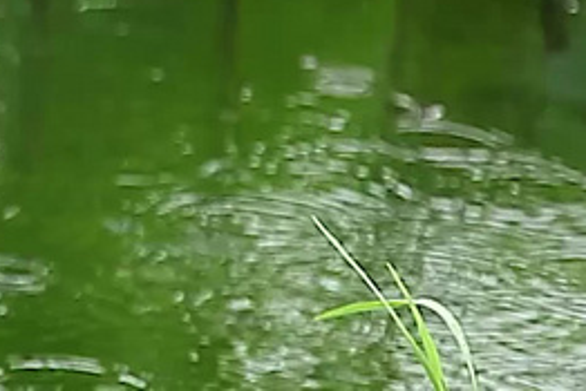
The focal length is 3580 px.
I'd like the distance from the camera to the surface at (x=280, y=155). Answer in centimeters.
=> 247.8 cm or so.
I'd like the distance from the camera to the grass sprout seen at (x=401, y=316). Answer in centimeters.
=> 227.1 cm or so.
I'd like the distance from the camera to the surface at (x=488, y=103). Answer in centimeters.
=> 258.6 cm or so.
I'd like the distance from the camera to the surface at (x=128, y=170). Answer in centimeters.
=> 243.8 cm or so.
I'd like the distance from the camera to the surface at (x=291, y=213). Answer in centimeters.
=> 239.6 cm or so.
